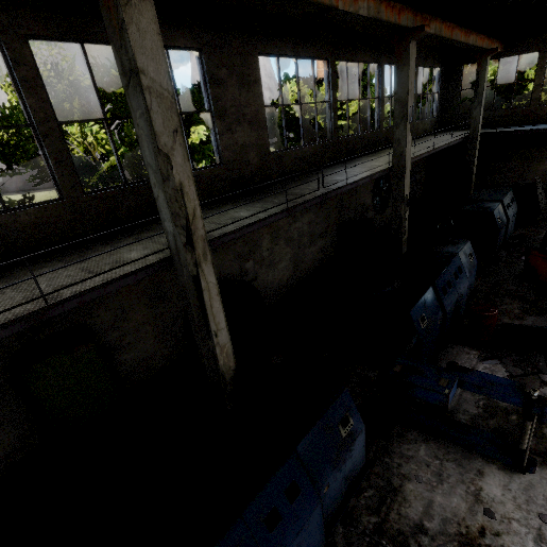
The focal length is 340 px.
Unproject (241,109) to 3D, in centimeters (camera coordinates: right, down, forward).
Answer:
(-86, -449, 971)

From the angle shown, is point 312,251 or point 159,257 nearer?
point 159,257

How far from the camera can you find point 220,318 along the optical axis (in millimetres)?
6271

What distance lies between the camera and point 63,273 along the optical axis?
571 cm

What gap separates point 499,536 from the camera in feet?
15.4

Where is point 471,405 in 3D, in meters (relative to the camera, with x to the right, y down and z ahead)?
(4.24, 2.83, 6.96)

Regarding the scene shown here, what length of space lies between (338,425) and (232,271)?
6.16m

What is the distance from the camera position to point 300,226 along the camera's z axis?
12.6 m

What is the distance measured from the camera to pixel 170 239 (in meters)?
5.64

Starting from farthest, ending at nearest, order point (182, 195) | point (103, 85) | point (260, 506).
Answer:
point (103, 85), point (182, 195), point (260, 506)

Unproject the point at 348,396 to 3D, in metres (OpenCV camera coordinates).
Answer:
(1.28, 2.08, 5.57)

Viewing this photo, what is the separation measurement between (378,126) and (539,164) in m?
11.1

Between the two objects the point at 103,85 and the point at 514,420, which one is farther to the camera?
the point at 103,85

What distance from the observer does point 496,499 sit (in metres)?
5.18

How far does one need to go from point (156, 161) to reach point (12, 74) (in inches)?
131

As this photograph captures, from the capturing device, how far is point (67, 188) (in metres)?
6.83

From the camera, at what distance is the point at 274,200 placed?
896 centimetres

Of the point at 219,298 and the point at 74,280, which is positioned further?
the point at 219,298

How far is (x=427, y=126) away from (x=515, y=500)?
2043 cm

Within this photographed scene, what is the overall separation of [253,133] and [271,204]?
9.56ft

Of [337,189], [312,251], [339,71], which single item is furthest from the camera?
[339,71]

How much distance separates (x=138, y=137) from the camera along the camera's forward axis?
5100 mm

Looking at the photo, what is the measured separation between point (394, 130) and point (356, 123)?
481 inches
